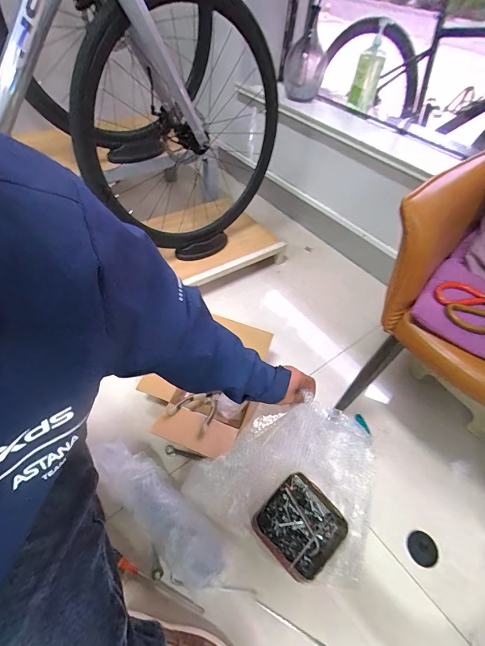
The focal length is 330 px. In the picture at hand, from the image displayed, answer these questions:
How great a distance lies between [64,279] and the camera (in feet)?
0.71

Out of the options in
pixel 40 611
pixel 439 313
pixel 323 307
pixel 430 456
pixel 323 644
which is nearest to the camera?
pixel 40 611

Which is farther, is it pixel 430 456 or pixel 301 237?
pixel 301 237

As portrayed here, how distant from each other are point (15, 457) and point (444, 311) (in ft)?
1.97

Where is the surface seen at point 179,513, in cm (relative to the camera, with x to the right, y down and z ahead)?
(-12.9, 38.8, 67.0)

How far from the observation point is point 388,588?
66.4cm

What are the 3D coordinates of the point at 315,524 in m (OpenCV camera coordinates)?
(0.161, 0.444, 0.724)

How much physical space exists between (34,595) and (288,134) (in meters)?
1.52

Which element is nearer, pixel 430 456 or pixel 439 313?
pixel 439 313

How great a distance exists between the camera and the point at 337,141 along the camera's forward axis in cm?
117.1

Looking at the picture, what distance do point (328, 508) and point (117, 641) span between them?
1.872 feet

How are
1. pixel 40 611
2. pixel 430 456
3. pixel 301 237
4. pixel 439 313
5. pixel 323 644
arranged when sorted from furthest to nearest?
pixel 301 237
pixel 430 456
pixel 323 644
pixel 439 313
pixel 40 611

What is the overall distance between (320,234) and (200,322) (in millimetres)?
1100

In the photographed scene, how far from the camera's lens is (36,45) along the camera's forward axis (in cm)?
63.3

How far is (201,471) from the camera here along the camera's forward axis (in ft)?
2.36

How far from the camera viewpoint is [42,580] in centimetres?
27.4

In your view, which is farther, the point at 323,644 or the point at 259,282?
the point at 259,282

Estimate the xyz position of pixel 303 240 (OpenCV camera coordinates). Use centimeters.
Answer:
(27.1, -36.5, 145.3)

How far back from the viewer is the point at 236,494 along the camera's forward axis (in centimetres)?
71.3

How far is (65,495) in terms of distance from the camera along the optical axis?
1.168 ft

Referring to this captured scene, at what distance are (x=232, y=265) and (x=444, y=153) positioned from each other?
2.458 ft

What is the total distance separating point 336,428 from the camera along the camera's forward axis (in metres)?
0.82

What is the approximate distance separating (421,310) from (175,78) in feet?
2.45
